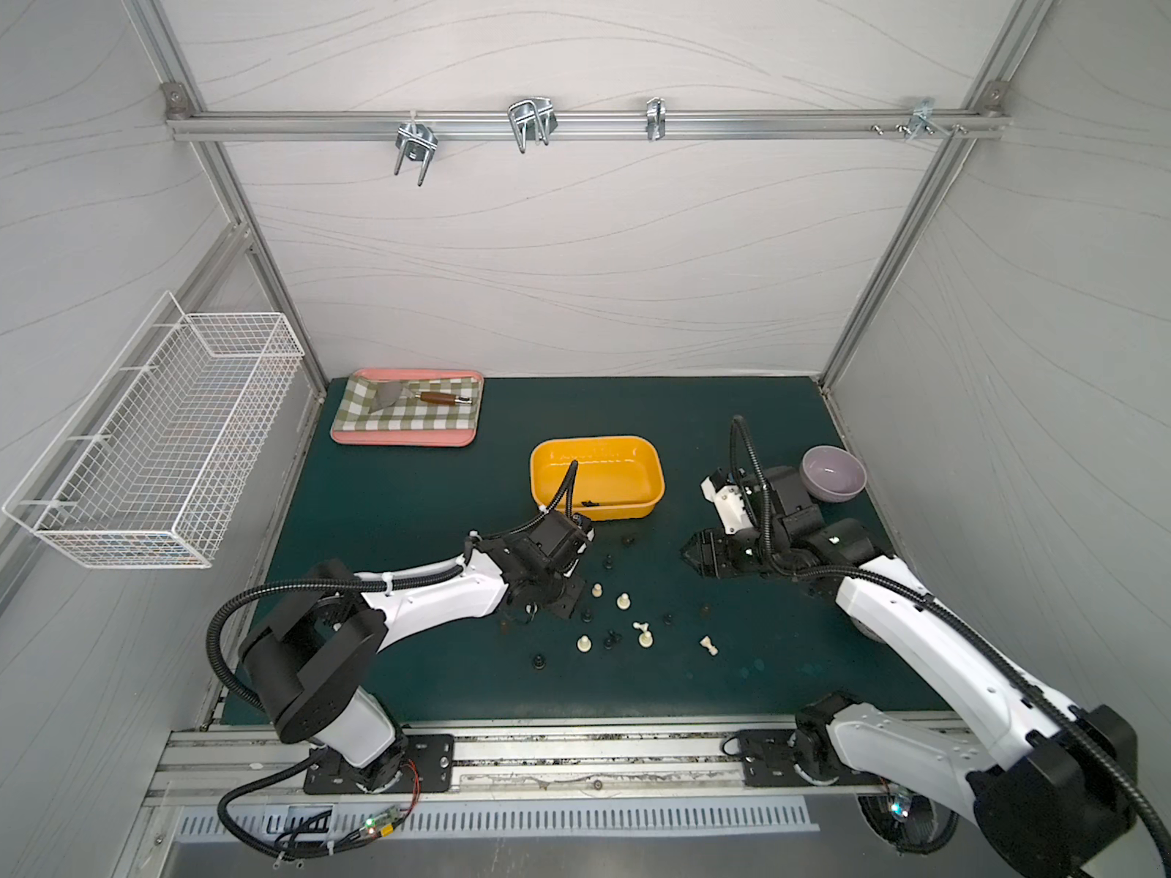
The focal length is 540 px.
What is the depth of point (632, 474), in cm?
106.7
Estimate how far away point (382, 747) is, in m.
0.624
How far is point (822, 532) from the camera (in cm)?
57.8
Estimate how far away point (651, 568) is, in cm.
95.3
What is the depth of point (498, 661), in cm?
83.0
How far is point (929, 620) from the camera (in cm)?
48.2
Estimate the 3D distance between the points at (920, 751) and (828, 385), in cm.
88.8
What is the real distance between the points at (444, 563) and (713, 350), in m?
0.855
